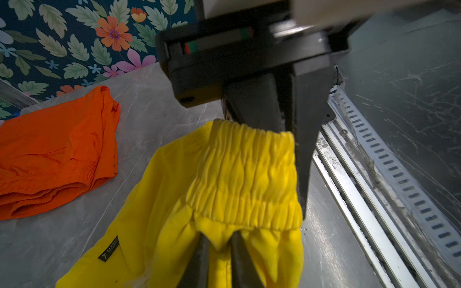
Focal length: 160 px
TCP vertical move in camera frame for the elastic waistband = up
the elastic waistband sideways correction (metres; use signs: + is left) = -0.011
